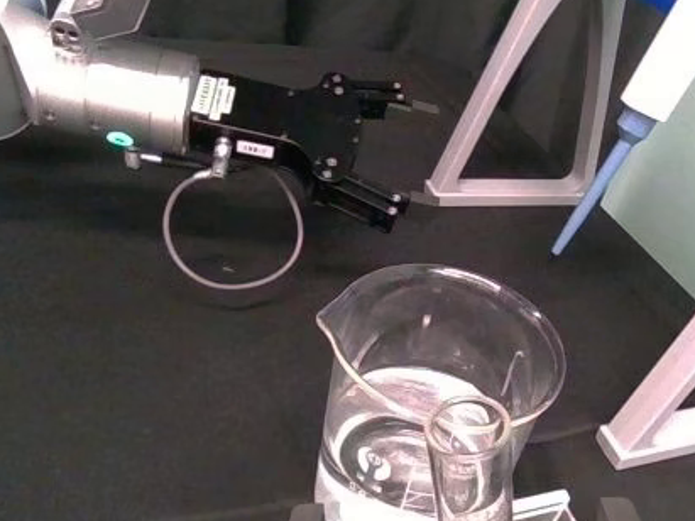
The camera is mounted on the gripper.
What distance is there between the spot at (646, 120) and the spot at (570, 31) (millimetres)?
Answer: 558 mm
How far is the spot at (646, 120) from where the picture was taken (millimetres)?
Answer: 361 mm
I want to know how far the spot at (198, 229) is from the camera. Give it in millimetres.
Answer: 493 mm
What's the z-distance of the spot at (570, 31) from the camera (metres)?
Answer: 0.859 m
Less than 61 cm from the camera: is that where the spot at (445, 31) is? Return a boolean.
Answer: False
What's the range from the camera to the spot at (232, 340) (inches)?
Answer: 16.1 in
